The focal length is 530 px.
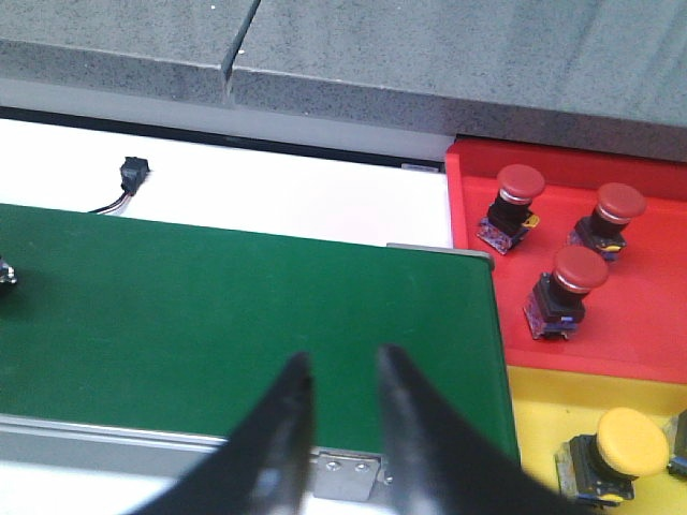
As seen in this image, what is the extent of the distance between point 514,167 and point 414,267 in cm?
13.7

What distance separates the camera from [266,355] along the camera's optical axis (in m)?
0.315

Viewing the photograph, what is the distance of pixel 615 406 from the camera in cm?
38.0

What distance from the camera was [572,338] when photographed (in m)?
0.420

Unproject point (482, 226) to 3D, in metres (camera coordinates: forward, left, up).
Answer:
(0.476, -0.128, 0.016)

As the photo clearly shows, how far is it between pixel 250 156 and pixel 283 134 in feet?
0.133

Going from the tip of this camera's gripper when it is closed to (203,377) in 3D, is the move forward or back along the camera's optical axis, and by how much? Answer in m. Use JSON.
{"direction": "forward", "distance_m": 0.186}

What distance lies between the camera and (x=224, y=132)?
547mm

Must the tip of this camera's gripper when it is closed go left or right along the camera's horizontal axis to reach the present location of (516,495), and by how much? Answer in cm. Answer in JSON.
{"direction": "right", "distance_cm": 1.7}

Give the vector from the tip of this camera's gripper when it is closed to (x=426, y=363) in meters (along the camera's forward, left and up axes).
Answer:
(0.205, -0.050, -0.040)

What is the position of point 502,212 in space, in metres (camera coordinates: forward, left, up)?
(0.448, -0.137, 0.027)

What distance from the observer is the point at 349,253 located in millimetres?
373

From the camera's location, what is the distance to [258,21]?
52.9 cm

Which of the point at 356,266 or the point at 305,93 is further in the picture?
the point at 305,93

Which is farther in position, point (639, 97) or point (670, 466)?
point (639, 97)

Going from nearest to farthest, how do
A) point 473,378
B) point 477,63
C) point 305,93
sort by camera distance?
1. point 473,378
2. point 305,93
3. point 477,63

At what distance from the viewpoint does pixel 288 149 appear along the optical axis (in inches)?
21.75

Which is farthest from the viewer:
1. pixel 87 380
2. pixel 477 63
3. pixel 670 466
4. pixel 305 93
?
pixel 477 63

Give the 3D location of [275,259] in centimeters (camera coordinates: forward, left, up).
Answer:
(36.3, 4.5, -1.0)

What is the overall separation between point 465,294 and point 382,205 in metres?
0.173

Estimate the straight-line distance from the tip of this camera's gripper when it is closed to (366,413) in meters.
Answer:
0.192

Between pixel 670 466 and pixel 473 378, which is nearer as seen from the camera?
pixel 473 378

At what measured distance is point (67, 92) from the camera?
52.0 centimetres

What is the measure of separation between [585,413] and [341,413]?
19.5 cm

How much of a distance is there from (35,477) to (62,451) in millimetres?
41

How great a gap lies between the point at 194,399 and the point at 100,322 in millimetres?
79

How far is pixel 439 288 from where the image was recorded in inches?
14.19
